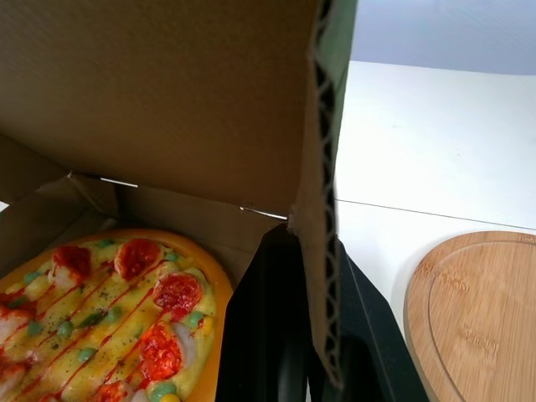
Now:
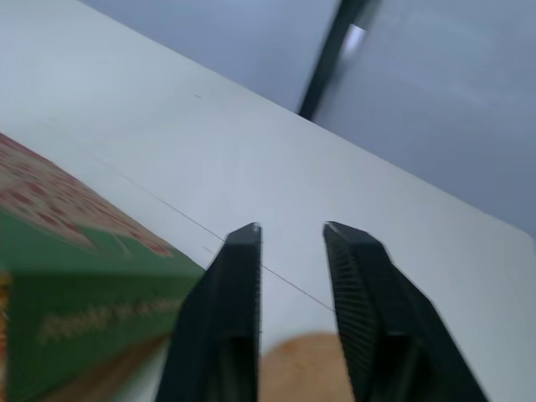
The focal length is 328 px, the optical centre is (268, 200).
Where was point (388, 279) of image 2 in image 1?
on the gripper
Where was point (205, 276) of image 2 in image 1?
on the gripper
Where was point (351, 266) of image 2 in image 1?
on the gripper
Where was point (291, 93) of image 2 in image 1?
hidden
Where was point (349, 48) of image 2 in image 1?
out of view
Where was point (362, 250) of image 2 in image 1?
on the gripper
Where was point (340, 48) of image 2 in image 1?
out of view
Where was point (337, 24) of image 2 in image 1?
out of view
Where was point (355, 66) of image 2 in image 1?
out of view
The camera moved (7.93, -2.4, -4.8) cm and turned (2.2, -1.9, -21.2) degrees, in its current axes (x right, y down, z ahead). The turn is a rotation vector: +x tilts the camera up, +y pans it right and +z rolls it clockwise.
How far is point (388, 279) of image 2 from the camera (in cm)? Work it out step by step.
Match in image 1: it moves with the camera, so can't triangulate
Depth by eye ≈ 6.8 cm
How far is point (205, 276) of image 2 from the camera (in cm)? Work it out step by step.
Match in image 1: it moves with the camera, so can't triangulate
Depth by eye ≈ 7.0 cm
